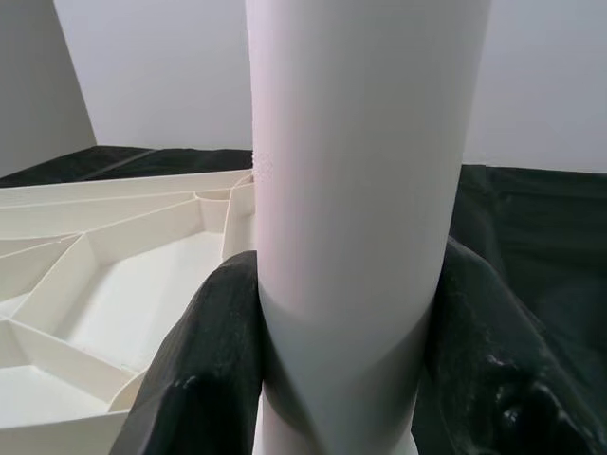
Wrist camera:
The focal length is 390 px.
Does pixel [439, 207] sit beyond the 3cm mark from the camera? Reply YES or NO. YES.
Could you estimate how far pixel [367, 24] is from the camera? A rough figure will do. 5cm.
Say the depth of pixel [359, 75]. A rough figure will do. 5cm.
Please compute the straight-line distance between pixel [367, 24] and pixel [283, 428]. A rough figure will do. 7cm.
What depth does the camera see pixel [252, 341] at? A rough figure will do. 7cm.
